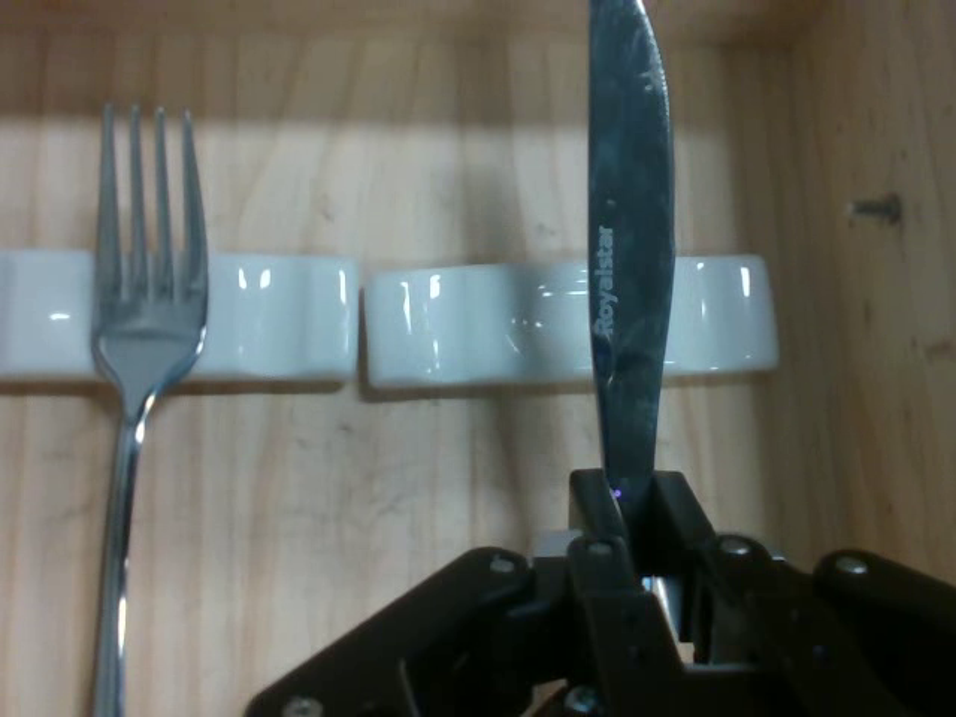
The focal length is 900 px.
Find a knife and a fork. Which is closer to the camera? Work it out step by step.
Knife: pixel (629, 130), depth ≈ 17.1 cm
Fork: pixel (151, 302), depth ≈ 22.8 cm
Comparison: 17.1 < 22.8
Closer to the camera: knife
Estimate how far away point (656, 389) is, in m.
0.178
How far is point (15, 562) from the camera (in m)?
0.227
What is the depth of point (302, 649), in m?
0.231
